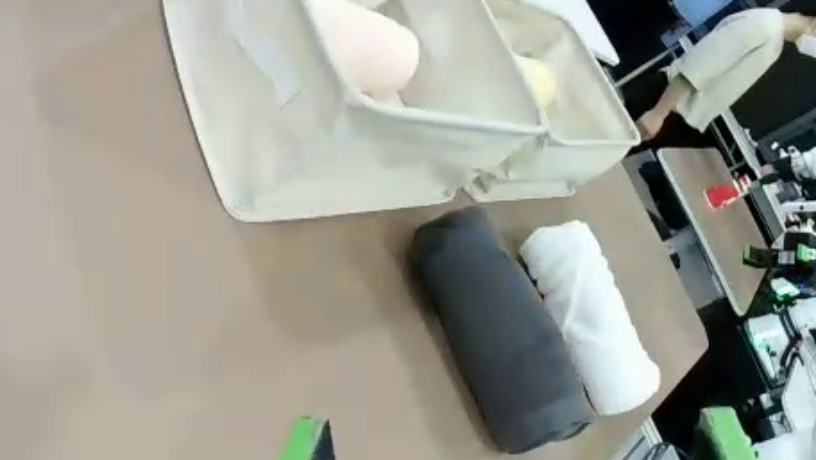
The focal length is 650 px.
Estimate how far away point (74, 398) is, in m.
0.273
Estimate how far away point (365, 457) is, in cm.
41.8
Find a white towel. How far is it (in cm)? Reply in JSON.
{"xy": [566, 262], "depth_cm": 66.6}
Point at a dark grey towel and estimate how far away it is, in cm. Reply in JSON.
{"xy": [514, 364], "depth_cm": 50.3}
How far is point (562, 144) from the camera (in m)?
0.661
